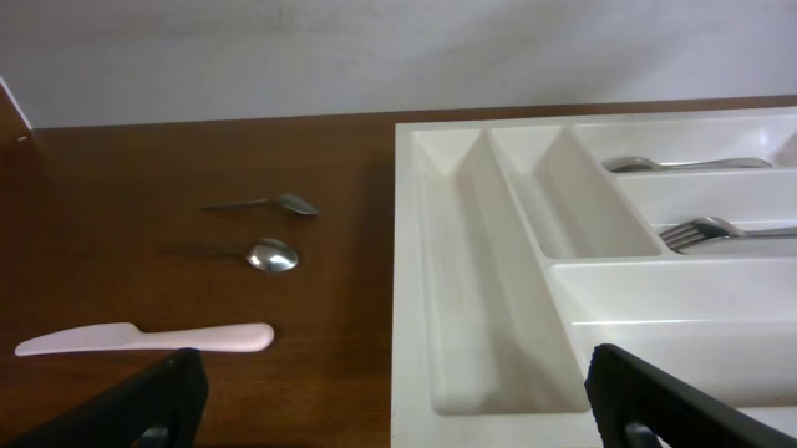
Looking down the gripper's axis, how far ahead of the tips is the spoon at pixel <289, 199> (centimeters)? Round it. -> Looks like 29 cm.
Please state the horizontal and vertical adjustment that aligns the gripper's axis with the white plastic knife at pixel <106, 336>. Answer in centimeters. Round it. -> Move the gripper 20 cm to the left and 12 cm down.
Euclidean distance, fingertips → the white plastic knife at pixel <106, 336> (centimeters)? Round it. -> I'd put it at 28 cm.
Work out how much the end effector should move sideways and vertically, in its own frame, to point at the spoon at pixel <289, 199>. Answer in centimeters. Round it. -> The alignment correction needed for the spoon at pixel <289, 199> in the gripper frame is 11 cm to the left and 8 cm down.
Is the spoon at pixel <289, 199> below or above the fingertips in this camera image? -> The spoon at pixel <289, 199> appears above the fingertips in the camera image.
